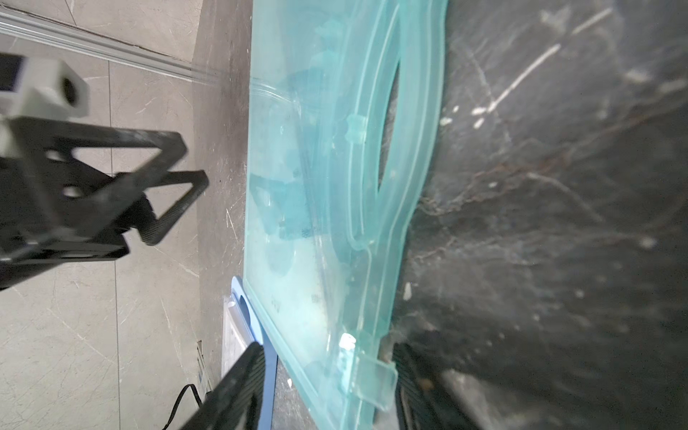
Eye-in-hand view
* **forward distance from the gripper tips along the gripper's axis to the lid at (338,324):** 3 centimeters
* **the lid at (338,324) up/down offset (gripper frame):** 2 centimeters down
